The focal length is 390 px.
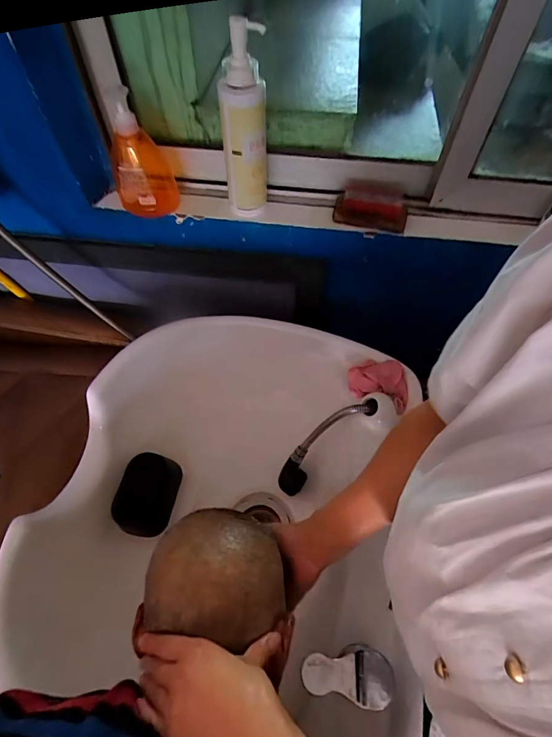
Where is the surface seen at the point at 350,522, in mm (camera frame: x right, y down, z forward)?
(81, 167, 422)

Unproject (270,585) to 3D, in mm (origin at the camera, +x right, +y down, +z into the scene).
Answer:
(-5, 221, 397)

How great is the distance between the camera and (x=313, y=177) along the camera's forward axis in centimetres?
64.4

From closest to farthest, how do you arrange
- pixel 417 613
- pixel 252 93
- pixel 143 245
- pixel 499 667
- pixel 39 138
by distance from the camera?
1. pixel 499 667
2. pixel 417 613
3. pixel 252 93
4. pixel 39 138
5. pixel 143 245

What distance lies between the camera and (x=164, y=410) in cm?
67.2

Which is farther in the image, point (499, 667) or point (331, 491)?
point (331, 491)

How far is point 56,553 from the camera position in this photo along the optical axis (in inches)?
20.59

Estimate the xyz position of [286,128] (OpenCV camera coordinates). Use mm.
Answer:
(17, -387, 627)

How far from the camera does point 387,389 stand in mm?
639

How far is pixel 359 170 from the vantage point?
63.3cm

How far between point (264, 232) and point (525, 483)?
547mm

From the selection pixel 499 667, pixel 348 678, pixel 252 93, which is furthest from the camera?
pixel 252 93

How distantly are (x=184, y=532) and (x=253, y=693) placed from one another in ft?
0.53

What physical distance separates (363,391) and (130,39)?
60.9 cm

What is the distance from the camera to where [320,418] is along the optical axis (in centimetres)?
71.2

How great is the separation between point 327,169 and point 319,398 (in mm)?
384

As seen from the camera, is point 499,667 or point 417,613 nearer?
point 499,667

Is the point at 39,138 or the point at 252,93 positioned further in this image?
the point at 39,138

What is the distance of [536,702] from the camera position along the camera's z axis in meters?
0.19

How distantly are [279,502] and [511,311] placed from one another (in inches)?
23.12

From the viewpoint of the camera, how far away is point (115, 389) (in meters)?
0.62

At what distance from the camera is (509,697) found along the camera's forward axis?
20.1 centimetres

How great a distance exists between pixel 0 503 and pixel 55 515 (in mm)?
154
